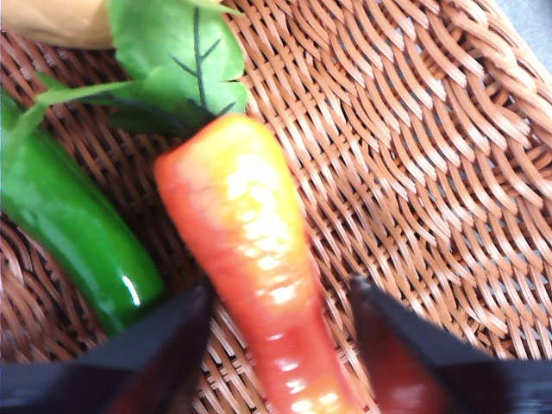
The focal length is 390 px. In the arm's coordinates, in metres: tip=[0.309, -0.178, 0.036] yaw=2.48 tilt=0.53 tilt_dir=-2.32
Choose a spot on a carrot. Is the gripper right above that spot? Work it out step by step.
Carrot: pixel (254, 250)
Where the gripper would land: (282, 286)
Error right in the image ≈ -0.009 m
Error up in the image ≈ 0.011 m
Image right, in the arm's axes = (cos(yaw), sin(yaw)) = (cos(2.48), sin(2.48)) = (-0.789, 0.614)
Image up, in the arm's axes = (-sin(yaw), cos(yaw)) = (-0.614, -0.789)
Move = error right * image right + error up * image up = -0.009 * (-0.789, 0.614) + 0.011 * (-0.614, -0.789) = (0.000, -0.014) m
New position = tip + move = (0.309, -0.178) + (0.000, -0.014) = (0.309, -0.192) m
Length of the move = sqrt(0.000^2 + (-0.014)^2) = 0.014 m
Lined up (within 0.02 m)? 0.014 < 0.02, so yes
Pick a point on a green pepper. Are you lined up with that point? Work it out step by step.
Green pepper: pixel (78, 234)
Where the gripper would land: (282, 286)
Error right in the image ≈ -0.061 m
Error up in the image ≈ 0.017 m
Image right, in the arm's axes = (cos(yaw), sin(yaw)) = (cos(2.48), sin(2.48)) = (-0.789, 0.614)
Image up, in the arm's axes = (-sin(yaw), cos(yaw)) = (-0.614, -0.789)
Move = error right * image right + error up * image up = -0.061 * (-0.789, 0.614) + 0.017 * (-0.614, -0.789) = (0.038, -0.051) m
New position = tip + move = (0.309, -0.178) + (0.038, -0.051) = (0.347, -0.229) m
Length of the move = sqrt(0.038^2 + (-0.051)^2) = 0.064 m
Lined up (within 0.02 m)? 0.064 >= 0.02, so no
